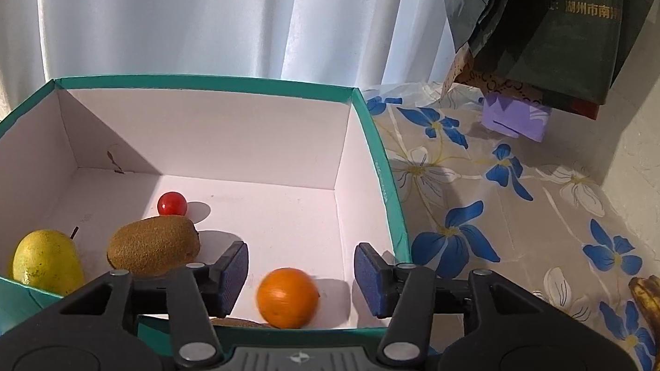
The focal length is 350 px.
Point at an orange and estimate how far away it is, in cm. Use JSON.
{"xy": [288, 298], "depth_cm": 19.5}
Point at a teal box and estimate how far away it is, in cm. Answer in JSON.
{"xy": [389, 189], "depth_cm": 18.0}
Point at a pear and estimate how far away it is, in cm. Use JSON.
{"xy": [47, 263], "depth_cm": 17.2}
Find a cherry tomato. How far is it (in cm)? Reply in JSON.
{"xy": [171, 203], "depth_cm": 27.4}
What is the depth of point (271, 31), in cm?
44.5
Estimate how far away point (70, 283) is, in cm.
18.1
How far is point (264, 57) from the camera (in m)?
0.468
